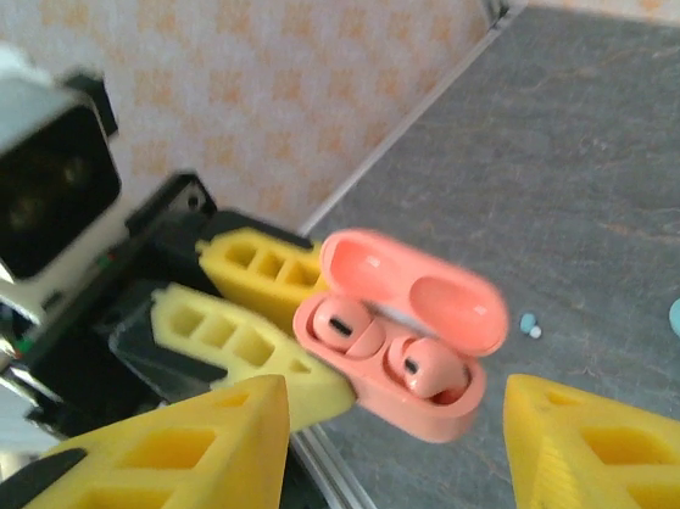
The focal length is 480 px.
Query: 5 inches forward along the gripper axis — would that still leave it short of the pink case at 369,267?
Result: nope
